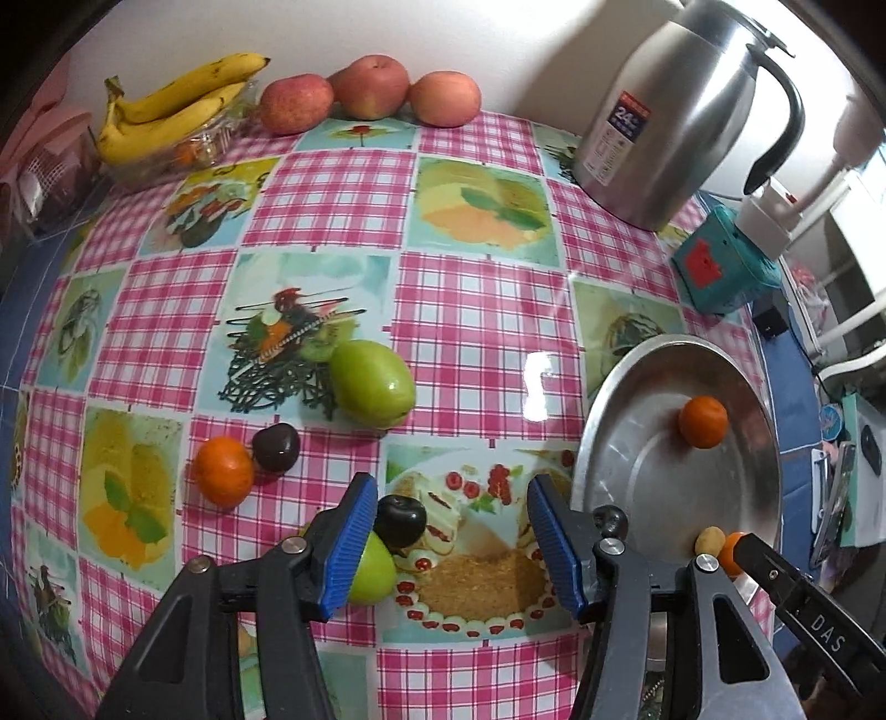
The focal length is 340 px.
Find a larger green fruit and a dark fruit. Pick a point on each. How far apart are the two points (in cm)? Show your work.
Larger green fruit: at (372, 384), depth ≈ 15.7 cm
Dark fruit: at (400, 521), depth ≈ 15.4 cm
Gap in the image plane ≈ 6.7 cm
Depth gap = 15.7 − 15.4 = 0.3 cm
Total distance = √(gap in the image plane² + depth gap²) = √(6.7² + 0.3²) = 6.7 cm
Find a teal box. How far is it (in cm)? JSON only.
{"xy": [720, 266], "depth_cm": 21.2}
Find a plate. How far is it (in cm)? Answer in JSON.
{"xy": [609, 399], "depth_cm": 17.5}
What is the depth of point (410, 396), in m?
0.165
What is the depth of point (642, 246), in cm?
26.8
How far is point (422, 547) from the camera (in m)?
0.170
